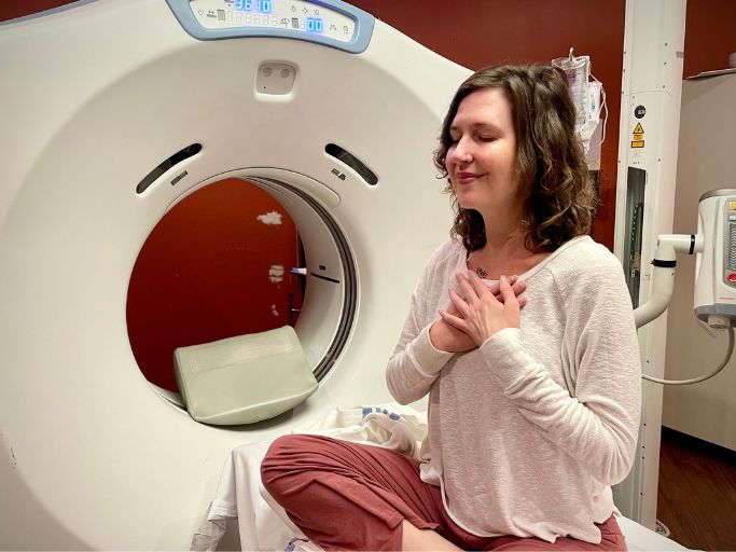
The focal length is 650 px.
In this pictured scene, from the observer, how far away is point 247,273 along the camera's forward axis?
7.89 feet

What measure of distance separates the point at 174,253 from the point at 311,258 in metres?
0.55

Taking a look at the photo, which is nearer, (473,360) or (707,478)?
(473,360)

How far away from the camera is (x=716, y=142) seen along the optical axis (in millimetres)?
2216

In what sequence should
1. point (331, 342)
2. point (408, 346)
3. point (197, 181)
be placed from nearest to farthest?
point (408, 346) < point (197, 181) < point (331, 342)

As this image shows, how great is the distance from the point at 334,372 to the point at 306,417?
147 millimetres

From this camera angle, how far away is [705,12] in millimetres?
2310

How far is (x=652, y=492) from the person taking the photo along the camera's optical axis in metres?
1.69

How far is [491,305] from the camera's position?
0.97 metres

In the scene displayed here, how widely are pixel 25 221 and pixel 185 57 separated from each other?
0.42 m

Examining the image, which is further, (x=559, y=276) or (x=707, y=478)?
(x=707, y=478)

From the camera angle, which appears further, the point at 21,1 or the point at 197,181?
the point at 21,1

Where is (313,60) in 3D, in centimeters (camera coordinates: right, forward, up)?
(-12, 137, 45)

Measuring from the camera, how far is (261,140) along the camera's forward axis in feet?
4.62

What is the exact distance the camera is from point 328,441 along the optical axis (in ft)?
3.93

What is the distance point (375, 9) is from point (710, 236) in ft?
4.65

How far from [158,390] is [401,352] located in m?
0.75

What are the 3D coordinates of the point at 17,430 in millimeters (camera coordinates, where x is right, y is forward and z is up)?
(-623, 1147, -275)

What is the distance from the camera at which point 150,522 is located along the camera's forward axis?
1.30 metres

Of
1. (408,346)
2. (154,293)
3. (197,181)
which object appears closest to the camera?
(408,346)

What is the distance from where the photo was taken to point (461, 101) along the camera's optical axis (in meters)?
1.07

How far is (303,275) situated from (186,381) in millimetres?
975

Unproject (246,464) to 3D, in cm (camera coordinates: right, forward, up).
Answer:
(-25, 132, -38)
